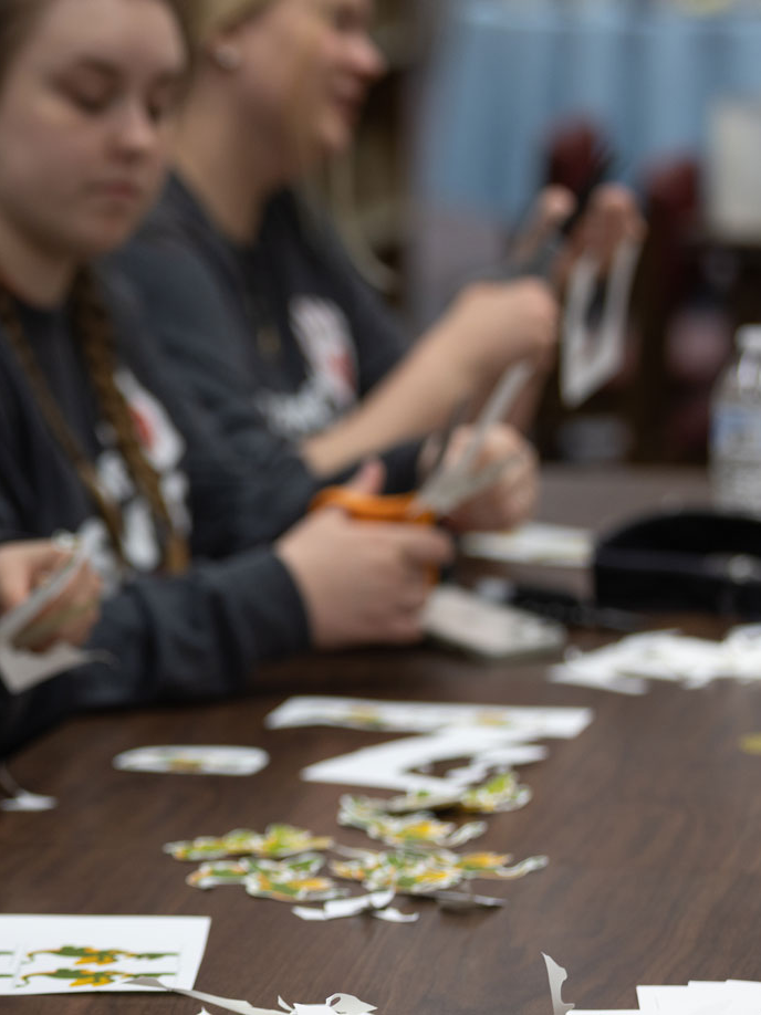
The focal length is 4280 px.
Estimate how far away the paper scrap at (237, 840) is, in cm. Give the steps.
Endpoints: (164, 845), (332, 841)
Actual span ≈ 8.4 cm
Apparent span = sqrt((332 - 164)^2 + (845 - 841)^2) = 168 px
Depth = focal length * actual span / apparent span = 4280 * 8.4 / 168 = 214.0 cm
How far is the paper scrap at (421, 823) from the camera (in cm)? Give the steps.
Endpoints: (340, 805), (481, 834)
Actual span ≈ 7.3 cm
Apparent span = sqrt((481 - 340)^2 + (834 - 805)^2) = 144 px
Depth = focal length * actual span / apparent span = 4280 * 7.3 / 144 = 217.0 cm
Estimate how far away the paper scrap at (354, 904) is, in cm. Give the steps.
Endpoints: (292, 910), (417, 912)
Actual span ≈ 5.9 cm
Apparent span = sqrt((417 - 292)^2 + (912 - 910)^2) = 125 px
Depth = focal length * actual span / apparent span = 4280 * 5.9 / 125 = 202.0 cm
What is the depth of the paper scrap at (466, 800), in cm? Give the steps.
Endpoints: (388, 812), (520, 782)
Actual span ≈ 7.0 cm
Apparent span = sqrt((520 - 388)^2 + (812 - 782)^2) = 135 px
Depth = focal length * actual span / apparent span = 4280 * 7.0 / 135 = 221.9 cm
